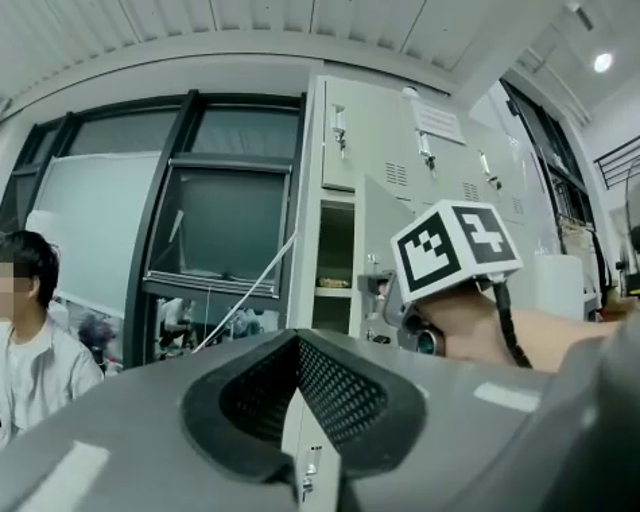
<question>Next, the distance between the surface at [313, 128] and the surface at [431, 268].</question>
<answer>Roughly 52.4 cm in a straight line.</answer>
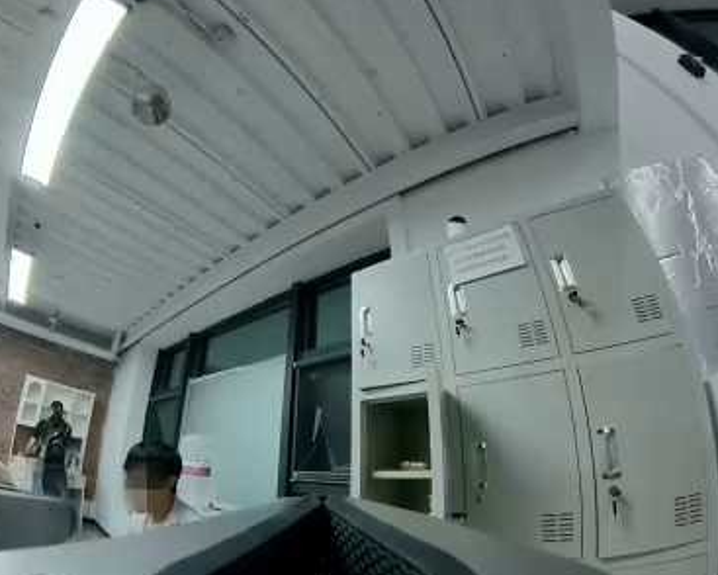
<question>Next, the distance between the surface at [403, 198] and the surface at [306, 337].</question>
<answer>Roughly 121.6 cm in a straight line.</answer>
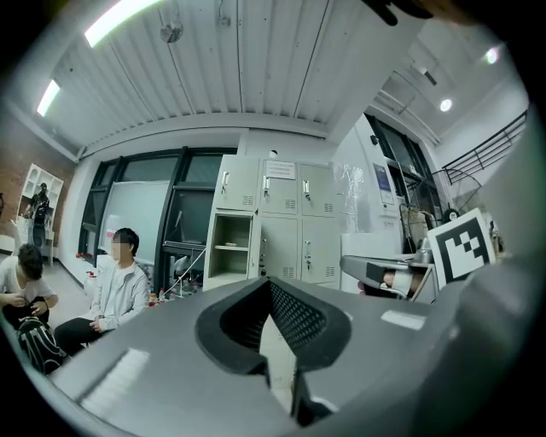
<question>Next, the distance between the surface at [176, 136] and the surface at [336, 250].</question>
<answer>Roughly 244.6 cm in a straight line.</answer>
